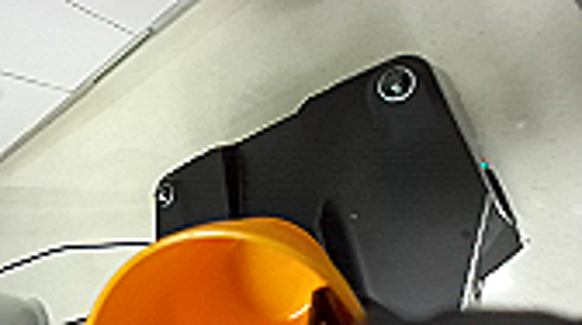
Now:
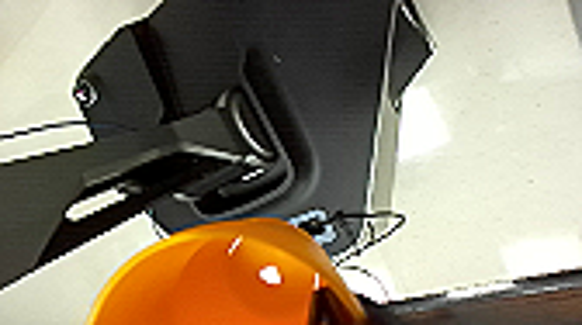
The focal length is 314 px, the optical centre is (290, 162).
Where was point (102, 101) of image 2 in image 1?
[177, 206]
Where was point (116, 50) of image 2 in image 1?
[204, 165]
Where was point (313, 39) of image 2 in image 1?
[394, 208]
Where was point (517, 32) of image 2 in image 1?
out of view
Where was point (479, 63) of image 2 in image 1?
[571, 254]
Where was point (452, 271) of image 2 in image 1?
out of view
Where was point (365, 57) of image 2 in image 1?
[449, 240]
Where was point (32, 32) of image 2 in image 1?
[139, 126]
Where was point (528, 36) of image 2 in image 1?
out of view
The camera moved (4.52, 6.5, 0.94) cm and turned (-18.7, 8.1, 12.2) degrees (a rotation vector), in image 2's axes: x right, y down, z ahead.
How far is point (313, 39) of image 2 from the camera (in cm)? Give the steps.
Match in image 1: (394, 208)
Lens distortion: small
Corrected for the turn = (394, 208) rotated by (18.7, -8.1, -12.2) degrees = (344, 87)
Parallax in y = 87 - 39 = 48 px
Pixels from centre = 87 - 162 = -75 px
Depth = (focal length * move down - pixels from centre * move ahead) / parallax = (314 * 6.5 - (-75) * 0.94) / 48 = (2041 - (-70.5)) / 48 = 2111.5 / 48 = 44.0 cm
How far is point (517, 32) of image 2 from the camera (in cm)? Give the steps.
Match in image 1: out of view, so can't triangulate
Depth by eye ~ 58.9 cm
